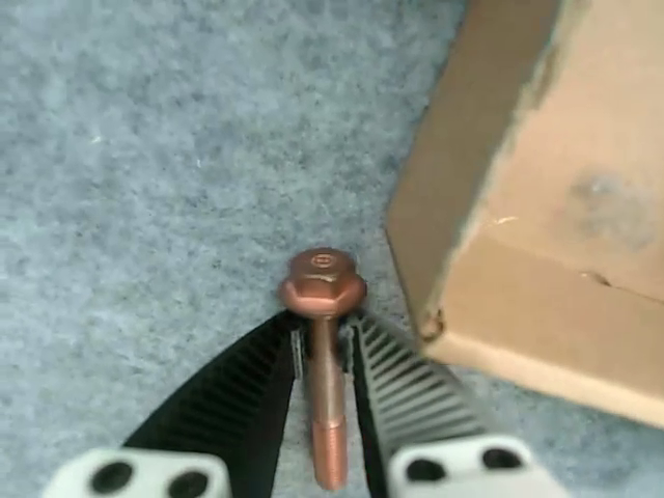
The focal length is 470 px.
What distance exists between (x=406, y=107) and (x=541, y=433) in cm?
10.1

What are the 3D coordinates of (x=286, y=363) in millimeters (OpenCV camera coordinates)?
(-11, 27, 112)

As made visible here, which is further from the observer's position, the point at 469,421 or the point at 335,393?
the point at 335,393

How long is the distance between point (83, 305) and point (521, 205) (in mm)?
112

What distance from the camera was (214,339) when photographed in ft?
0.412

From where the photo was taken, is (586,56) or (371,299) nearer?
(586,56)

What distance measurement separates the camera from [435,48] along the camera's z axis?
0.098 metres

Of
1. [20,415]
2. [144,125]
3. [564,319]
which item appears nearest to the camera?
[564,319]

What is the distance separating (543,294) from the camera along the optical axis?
3.58 inches

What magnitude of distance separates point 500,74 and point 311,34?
0.157 ft

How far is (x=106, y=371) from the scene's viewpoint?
13.0 cm

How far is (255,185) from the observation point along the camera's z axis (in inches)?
4.31

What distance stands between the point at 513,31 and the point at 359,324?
2.74 inches

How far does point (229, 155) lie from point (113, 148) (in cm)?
2.6

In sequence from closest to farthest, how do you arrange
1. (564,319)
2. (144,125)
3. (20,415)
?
1. (564,319)
2. (144,125)
3. (20,415)

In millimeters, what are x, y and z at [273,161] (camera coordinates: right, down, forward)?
(-13, -20, 107)

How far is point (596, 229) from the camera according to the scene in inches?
4.36

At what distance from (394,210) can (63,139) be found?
7.6cm

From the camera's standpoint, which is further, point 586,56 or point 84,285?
point 84,285

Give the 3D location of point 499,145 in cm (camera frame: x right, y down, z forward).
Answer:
(2.0, -1.2, 5.6)

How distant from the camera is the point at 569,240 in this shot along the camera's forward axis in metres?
0.112

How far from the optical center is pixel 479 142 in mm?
63

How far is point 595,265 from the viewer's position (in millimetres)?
114
